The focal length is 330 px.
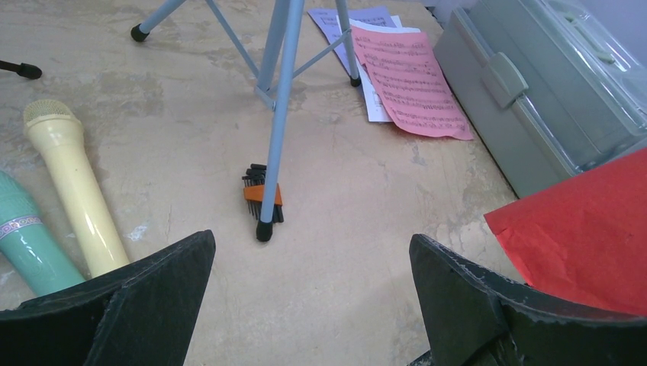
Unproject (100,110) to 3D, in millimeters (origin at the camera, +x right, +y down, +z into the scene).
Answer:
(-285, -93, 408)

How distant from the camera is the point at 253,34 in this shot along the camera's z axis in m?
0.582

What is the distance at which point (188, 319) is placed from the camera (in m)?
0.121

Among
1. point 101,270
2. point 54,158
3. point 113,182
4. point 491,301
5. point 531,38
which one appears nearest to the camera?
point 491,301

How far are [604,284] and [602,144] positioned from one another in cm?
35.0

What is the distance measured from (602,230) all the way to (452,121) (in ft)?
1.451

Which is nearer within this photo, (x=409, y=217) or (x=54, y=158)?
(x=54, y=158)

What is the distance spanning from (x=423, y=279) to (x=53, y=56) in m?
0.533

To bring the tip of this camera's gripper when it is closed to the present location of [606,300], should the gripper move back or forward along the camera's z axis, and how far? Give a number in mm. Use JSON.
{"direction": "forward", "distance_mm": 73}

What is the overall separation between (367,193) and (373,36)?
0.399 m

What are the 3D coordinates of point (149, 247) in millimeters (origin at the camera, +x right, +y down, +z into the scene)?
(-189, 67, 348)

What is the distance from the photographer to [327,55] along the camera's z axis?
626 mm

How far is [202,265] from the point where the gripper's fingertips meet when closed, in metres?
0.047

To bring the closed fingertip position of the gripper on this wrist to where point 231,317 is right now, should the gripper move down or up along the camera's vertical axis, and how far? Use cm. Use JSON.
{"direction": "down", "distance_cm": 11.4}

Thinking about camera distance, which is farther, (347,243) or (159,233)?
(347,243)

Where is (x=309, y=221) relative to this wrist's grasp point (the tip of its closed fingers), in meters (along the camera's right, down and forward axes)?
(-0.017, 0.024, 0.282)

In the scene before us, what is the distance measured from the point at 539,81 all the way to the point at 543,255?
0.404m

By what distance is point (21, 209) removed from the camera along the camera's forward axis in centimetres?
29.3

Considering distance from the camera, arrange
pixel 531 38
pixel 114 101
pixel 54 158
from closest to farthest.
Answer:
pixel 54 158 < pixel 114 101 < pixel 531 38

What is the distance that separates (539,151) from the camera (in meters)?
0.539

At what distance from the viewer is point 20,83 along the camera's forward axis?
0.390 m

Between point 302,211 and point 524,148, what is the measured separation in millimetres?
407

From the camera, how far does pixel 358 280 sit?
41.2 centimetres

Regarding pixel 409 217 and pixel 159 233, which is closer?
pixel 159 233

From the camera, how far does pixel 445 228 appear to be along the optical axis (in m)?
0.506

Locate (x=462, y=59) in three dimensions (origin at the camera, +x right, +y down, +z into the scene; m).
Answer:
(0.273, -0.253, 0.661)

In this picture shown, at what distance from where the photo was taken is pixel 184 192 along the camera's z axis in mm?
392
